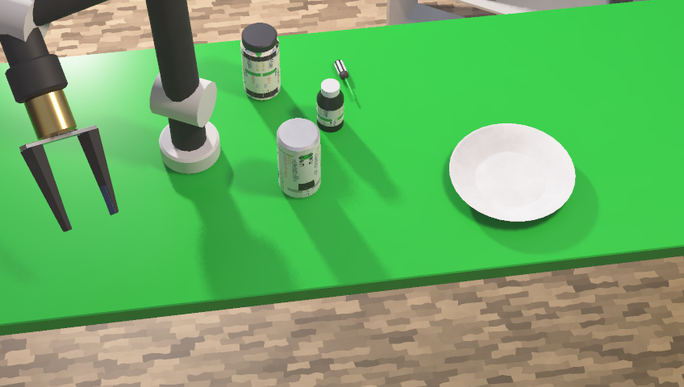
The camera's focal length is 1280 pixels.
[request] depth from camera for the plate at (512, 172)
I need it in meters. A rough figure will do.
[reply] It's about 2.0m away.
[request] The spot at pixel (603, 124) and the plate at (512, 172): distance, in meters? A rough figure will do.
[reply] About 0.2m.
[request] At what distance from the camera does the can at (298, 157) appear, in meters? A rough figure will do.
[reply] Roughly 1.9m from the viewpoint.
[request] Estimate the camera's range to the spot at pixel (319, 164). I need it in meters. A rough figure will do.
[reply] Somewhere near 2.0m.
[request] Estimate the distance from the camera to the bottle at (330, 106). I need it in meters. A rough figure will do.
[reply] Close to 2.0m.
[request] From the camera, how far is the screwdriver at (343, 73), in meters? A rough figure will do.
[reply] Estimated at 2.1m.
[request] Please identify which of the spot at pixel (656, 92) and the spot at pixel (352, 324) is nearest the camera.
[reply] The spot at pixel (656, 92), I think.
